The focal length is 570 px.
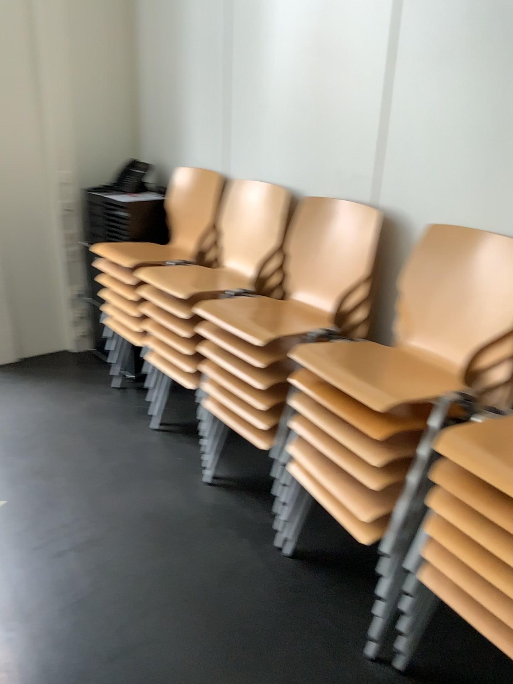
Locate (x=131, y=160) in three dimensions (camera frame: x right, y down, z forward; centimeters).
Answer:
(-78, -109, 356)

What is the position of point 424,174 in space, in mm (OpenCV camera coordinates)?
(564, -535, 1894)

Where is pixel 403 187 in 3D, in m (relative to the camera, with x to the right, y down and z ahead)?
(0.51, -0.51, 1.98)

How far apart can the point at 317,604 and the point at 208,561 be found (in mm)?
419

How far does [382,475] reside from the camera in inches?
65.4

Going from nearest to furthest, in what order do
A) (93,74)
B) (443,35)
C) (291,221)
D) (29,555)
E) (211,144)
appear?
(443,35), (29,555), (291,221), (211,144), (93,74)

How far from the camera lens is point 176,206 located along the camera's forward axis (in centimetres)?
296

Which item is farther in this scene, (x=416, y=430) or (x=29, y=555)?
(x=29, y=555)

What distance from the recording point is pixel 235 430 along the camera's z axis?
2.14 metres

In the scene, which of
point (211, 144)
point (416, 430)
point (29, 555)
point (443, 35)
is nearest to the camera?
point (416, 430)

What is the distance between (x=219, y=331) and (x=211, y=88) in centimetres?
138

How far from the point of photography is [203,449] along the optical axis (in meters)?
2.47

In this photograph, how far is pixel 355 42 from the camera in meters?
1.97

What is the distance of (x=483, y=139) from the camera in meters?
1.70

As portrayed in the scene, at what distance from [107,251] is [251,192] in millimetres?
778

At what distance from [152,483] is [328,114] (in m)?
1.70

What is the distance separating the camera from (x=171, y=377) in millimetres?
2527

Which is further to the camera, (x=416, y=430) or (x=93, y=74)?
(x=93, y=74)

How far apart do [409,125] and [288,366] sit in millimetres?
903

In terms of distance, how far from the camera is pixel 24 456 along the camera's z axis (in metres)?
2.62

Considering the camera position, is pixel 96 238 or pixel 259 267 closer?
pixel 259 267

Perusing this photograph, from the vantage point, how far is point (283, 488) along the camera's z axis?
210 cm

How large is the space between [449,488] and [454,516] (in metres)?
0.06
